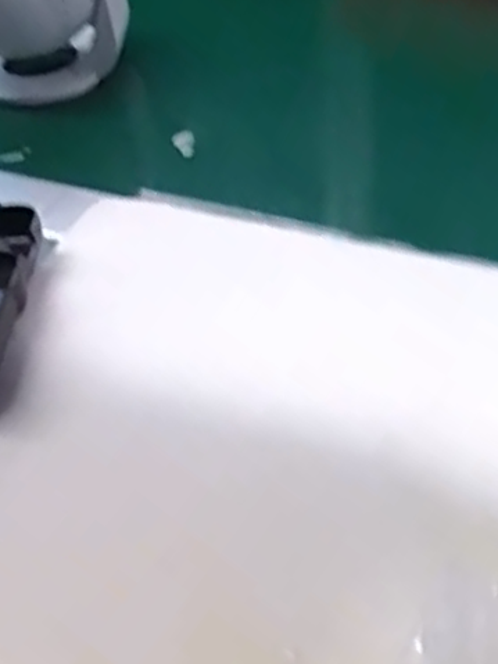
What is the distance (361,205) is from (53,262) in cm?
55.3

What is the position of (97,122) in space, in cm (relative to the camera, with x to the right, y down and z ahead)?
(-13.2, -18.4, 77.6)

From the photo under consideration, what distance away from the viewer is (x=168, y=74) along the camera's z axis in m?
0.792

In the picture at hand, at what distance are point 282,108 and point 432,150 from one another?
0.160 meters

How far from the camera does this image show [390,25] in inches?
32.27

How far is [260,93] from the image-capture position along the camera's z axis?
0.838 meters

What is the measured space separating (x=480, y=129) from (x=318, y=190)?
0.178m

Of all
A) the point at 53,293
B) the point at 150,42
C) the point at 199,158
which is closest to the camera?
the point at 53,293

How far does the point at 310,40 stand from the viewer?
32.19 inches

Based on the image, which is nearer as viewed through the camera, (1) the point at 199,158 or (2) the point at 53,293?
(2) the point at 53,293

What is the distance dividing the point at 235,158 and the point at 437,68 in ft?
0.717

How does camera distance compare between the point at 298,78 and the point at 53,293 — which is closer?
the point at 53,293

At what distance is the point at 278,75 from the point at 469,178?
8.76 inches

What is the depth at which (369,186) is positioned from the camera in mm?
912

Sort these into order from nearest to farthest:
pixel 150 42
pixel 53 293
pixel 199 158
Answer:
pixel 53 293 < pixel 150 42 < pixel 199 158

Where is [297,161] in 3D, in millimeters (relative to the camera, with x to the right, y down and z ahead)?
(50, -175, 890)

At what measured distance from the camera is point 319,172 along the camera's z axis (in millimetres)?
903

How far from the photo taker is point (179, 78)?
80.0 centimetres

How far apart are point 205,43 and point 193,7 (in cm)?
3.7

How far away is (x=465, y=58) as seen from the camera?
822 mm

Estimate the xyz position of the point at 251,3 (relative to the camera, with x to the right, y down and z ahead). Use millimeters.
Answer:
(3, -296, 781)

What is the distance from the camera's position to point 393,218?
92.3 centimetres
